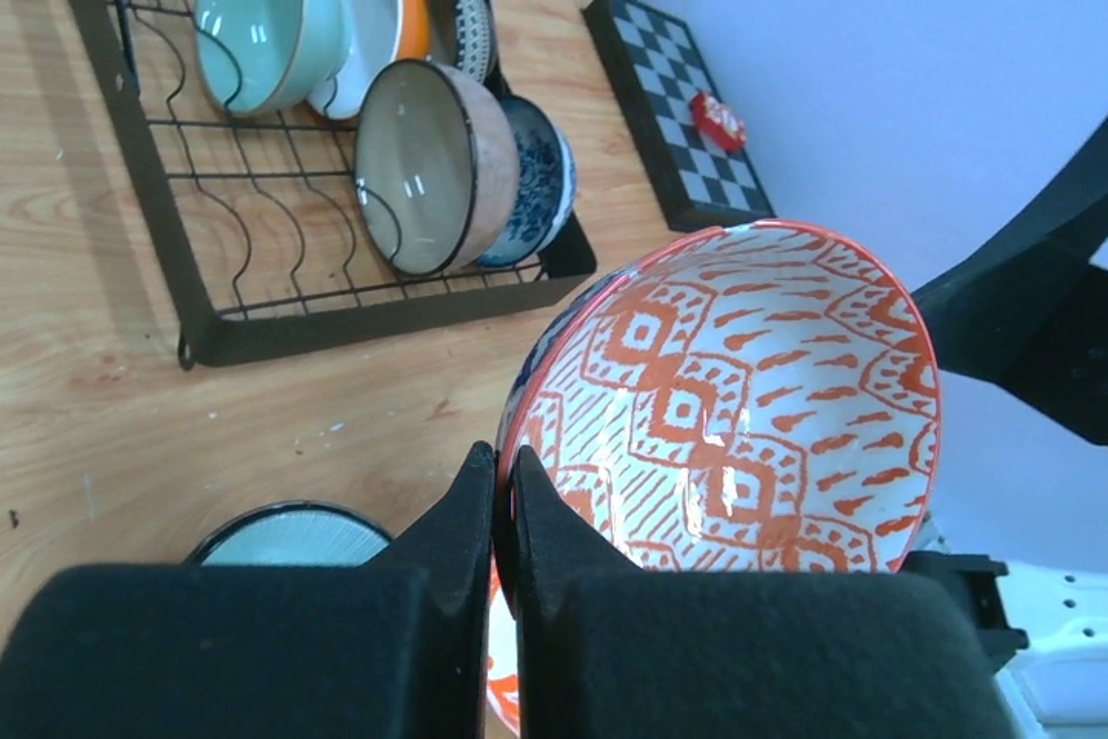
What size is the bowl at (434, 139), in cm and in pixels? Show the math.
Physical span ≈ 12.1 cm
Edge pixels: (436, 65), (436, 271)
Span in pixels = 271 - 65 = 206 px
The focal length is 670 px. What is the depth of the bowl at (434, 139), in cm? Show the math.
Distance from the camera = focal length · physical span / span in pixels = 670 · 12.1 / 206 = 39.4 cm
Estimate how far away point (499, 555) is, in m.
0.087
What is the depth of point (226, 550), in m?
0.276
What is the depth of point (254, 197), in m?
0.427
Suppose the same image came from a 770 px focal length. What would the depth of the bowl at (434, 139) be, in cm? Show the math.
Distance from the camera = focal length · physical span / span in pixels = 770 · 12.1 / 206 = 45.2 cm
